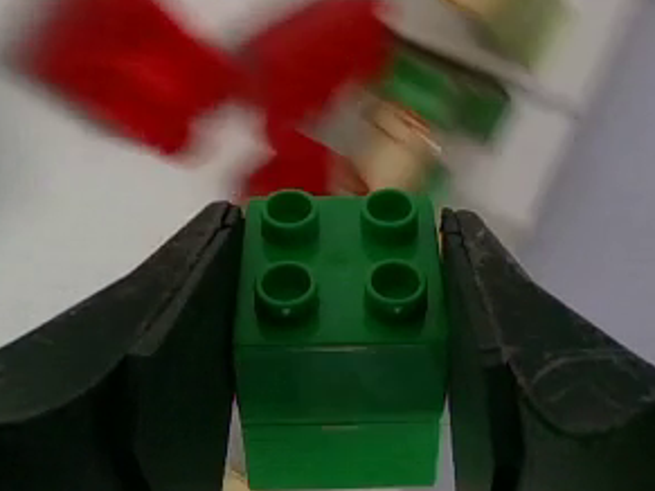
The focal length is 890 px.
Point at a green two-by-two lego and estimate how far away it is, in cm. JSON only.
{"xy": [341, 323], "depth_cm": 12.4}
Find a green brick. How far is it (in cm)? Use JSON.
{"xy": [286, 456], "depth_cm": 13.6}
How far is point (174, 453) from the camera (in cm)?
9.4
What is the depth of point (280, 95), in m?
0.273
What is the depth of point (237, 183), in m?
0.310
